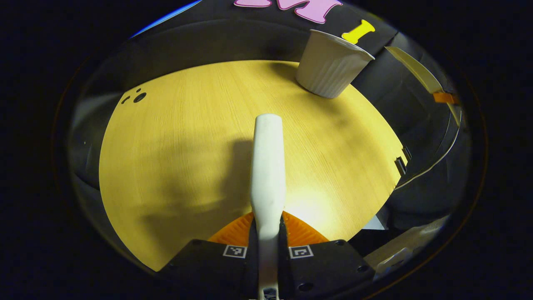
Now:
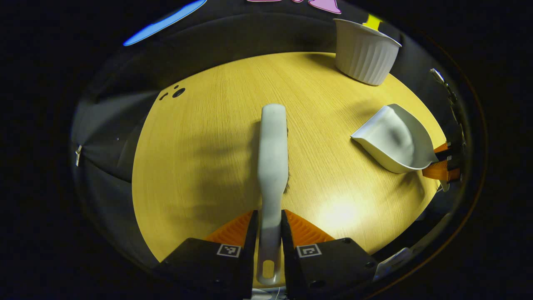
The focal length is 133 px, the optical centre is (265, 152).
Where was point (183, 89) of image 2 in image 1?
[144, 93]
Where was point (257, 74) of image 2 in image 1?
[216, 83]
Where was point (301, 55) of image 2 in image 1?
[264, 63]
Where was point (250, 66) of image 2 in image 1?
[212, 72]
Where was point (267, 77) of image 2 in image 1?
[225, 87]
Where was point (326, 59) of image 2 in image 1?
[288, 70]
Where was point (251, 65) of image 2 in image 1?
[213, 72]
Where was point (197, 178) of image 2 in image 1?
[160, 188]
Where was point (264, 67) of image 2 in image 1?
[225, 75]
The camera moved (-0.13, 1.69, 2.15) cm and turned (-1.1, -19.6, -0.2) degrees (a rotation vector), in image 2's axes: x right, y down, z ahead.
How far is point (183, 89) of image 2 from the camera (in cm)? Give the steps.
Same point in image 1: (144, 93)
Lens distortion: too large to triangulate
Estimated depth ≈ 32.9 cm
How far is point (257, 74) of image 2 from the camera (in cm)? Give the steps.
Same point in image 1: (216, 83)
Lens distortion: too large to triangulate
Estimated depth ≈ 29.3 cm
